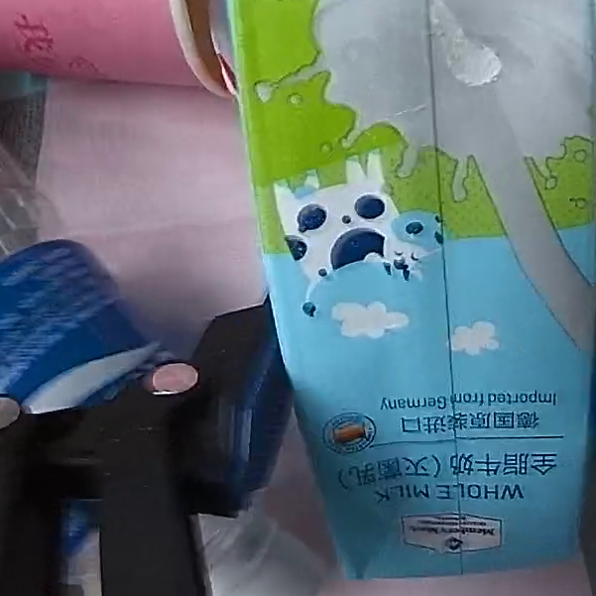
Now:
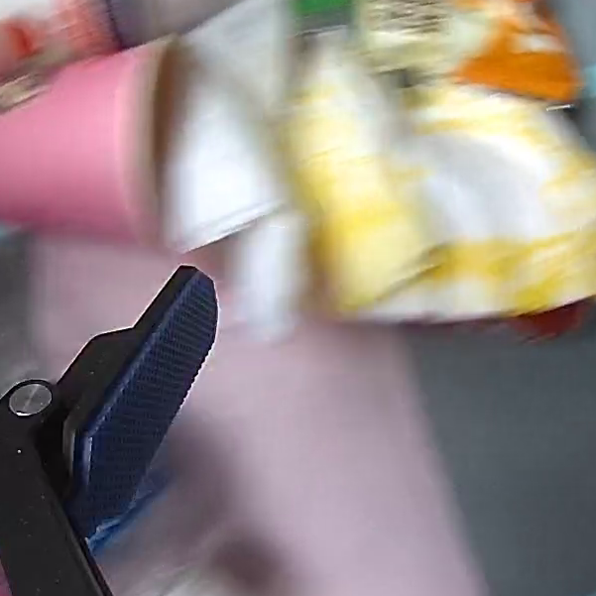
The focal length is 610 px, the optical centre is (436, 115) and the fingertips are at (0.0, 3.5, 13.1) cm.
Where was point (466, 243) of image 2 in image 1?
out of view
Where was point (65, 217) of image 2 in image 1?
[88, 21]
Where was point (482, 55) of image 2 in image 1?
out of view
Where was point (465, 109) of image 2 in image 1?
out of view
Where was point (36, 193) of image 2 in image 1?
out of view
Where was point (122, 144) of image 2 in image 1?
out of view
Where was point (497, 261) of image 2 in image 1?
out of view
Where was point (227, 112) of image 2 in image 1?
out of view
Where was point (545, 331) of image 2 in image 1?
out of view
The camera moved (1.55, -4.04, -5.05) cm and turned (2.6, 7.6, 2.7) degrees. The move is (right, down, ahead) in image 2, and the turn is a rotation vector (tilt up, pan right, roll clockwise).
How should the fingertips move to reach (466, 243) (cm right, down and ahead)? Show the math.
Same point in image 1: out of view, so can't triangulate
Estimated depth ≈ 16.6 cm
Right of the camera = (x - centre x) · depth / focal length = (466 - 436) · 16.6 / 610 = 0.8 cm
Down from the camera = (y - centre y) · depth / focal length = (243 - 115) · 16.6 / 610 = 3.5 cm
Offset = (right, down, depth) - fingertips = (0.8, 3.5, 16.6) - (0.0, 3.5, 13.1) = (0.8, 0.0, 3.5) cm
If I closed now, would that point be between the fingertips? no
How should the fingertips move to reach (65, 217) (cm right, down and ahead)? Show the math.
Same point in image 1: (88, 21)
Lens distortion: too large to triangulate
Estimated depth ≈ 16.7 cm
Right of the camera ≈ -11.8 cm
Down from the camera ≈ 3.3 cm
Offset = (right, down, depth) - fingertips = (-11.8, 3.3, 16.7) - (0.0, 3.5, 13.1) = (-11.8, -0.2, 3.6) cm
If I closed now, would that point be between the fingertips? no
